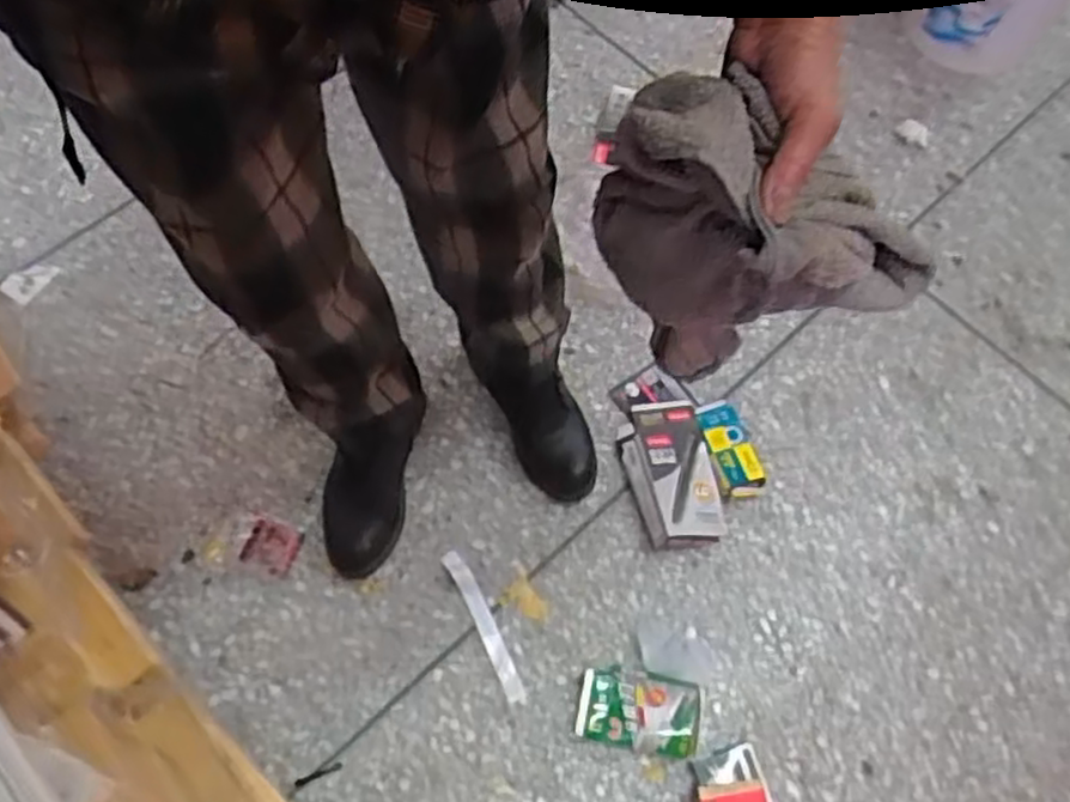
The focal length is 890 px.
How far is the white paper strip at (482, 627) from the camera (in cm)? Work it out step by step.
Endpoints: (449, 551), (521, 704)
True size ≈ 20.1 cm
Size in the image = sqrt((521 - 449)^2 + (704 - 551)^2) = 169 px
Depth = focal length * true size / size in the image = 890 * 20.1 / 169 = 105.9 cm
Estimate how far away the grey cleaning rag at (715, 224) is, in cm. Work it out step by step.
Endpoints: (635, 93), (927, 286)
True size ≈ 20.3 cm
Size in the image = sqrt((927 - 635)^2 + (286 - 93)^2) = 350 px
Depth = focal length * true size / size in the image = 890 * 20.3 / 350 = 51.6 cm
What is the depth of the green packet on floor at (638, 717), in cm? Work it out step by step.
Endpoints: (578, 698), (699, 724)
True size ≈ 14.1 cm
Size in the image = sqrt((699 - 578)^2 + (724 - 698)^2) = 124 px
Depth = focal length * true size / size in the image = 890 * 14.1 / 124 = 101.2 cm
